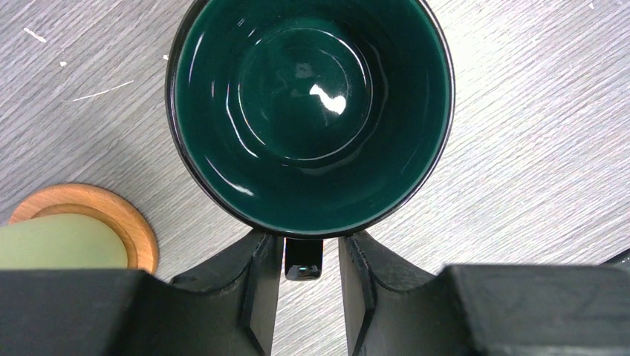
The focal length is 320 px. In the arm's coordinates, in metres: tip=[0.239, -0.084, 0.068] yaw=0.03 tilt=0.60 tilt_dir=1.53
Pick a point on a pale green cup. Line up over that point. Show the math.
Pale green cup: pixel (52, 245)
Spot straight below the gripper: (309, 218)
Error right in the image ~ -0.127 m
Error up in the image ~ -0.015 m
Image right, in the arm's axes = (cos(yaw), sin(yaw)) = (cos(0.03), sin(0.03)) = (1.000, 0.030)
Image up, in the arm's axes = (-sin(yaw), cos(yaw)) = (-0.030, 1.000)
Move = error right * image right + error up * image up = -0.127 * (1.000, 0.030) + (-0.015) * (-0.030, 1.000) = (-0.127, -0.019) m
Target = tip + move = (0.239, -0.084) + (-0.127, -0.019) = (0.112, -0.103) m
Length of the move = sqrt((-0.127)**2 + (-0.019)**2) = 0.128 m
Lined up to begin with (within 0.02 m)? 0.128 >= 0.02, so no
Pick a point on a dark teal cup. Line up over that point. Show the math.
Dark teal cup: pixel (308, 111)
Spot straight below the gripper: (309, 218)
Error right in the image ~ 0.000 m
Error up in the image ~ 0.047 m
Image right, in the arm's axes = (cos(yaw), sin(yaw)) = (cos(0.03), sin(0.03)) = (1.000, 0.030)
Image up, in the arm's axes = (-sin(yaw), cos(yaw)) = (-0.030, 1.000)
Move = error right * image right + error up * image up = 0.000 * (1.000, 0.030) + 0.047 * (-0.030, 1.000) = (-0.001, 0.047) m
Target = tip + move = (0.239, -0.084) + (-0.001, 0.047) = (0.238, -0.037) m
Length of the move = sqrt((-0.001)**2 + 0.047**2) = 0.047 m
Lined up to begin with (within 0.02 m)? 0.047 >= 0.02, so no
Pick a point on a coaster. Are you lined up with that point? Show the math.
Coaster: pixel (137, 226)
Spot straight below the gripper: (309, 218)
Error right in the image ~ -0.106 m
Error up in the image ~ -0.025 m
Image right, in the arm's axes = (cos(yaw), sin(yaw)) = (cos(0.03), sin(0.03)) = (1.000, 0.030)
Image up, in the arm's axes = (-sin(yaw), cos(yaw)) = (-0.030, 1.000)
Move = error right * image right + error up * image up = -0.106 * (1.000, 0.030) + (-0.025) * (-0.030, 1.000) = (-0.105, -0.028) m
Target = tip + move = (0.239, -0.084) + (-0.105, -0.028) = (0.134, -0.112) m
Length of the move = sqrt((-0.105)**2 + (-0.028)**2) = 0.109 m
Lined up (within 0.02 m)? 0.109 >= 0.02, so no
